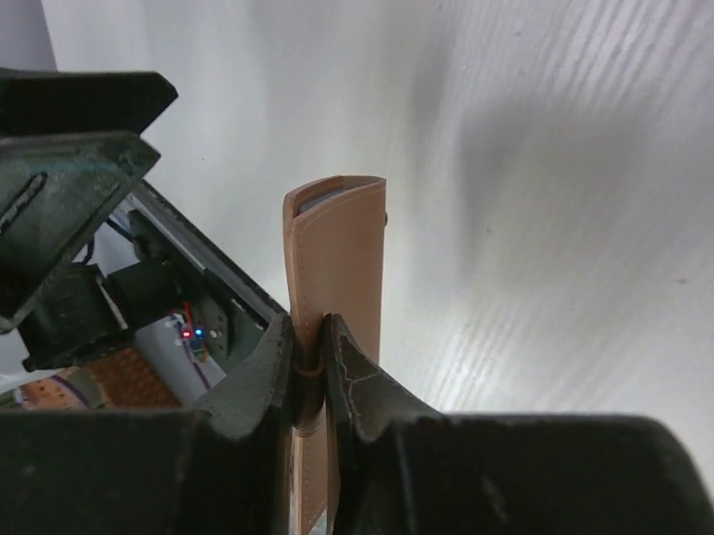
farther-by the point at column 211, row 124 vs the point at column 434, row 98: 13.5 cm
foreground pick, the point at column 211, row 44 vs the point at column 635, row 165: The point at column 635, row 165
the point at column 132, row 105 camera depth: 20.6 cm
the point at column 136, row 242 or the point at column 601, row 117 farther away: The point at column 136, row 242
the point at column 211, row 44 / the point at column 211, row 124 distance: 5.6 cm
